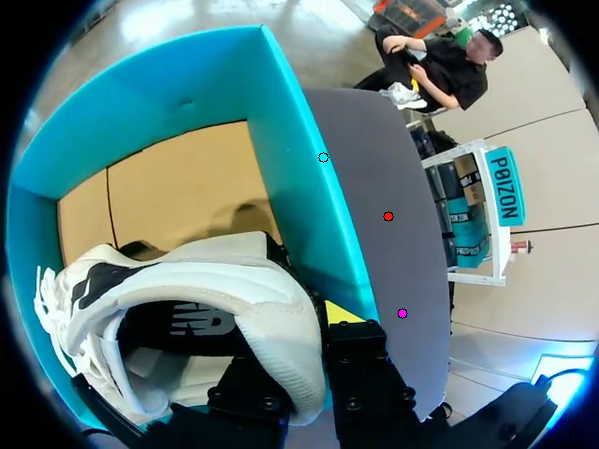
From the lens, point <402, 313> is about 300 mm away.
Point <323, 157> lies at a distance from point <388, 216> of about 228 mm.
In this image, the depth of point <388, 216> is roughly 299 mm.
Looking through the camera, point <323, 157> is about 104 mm away.
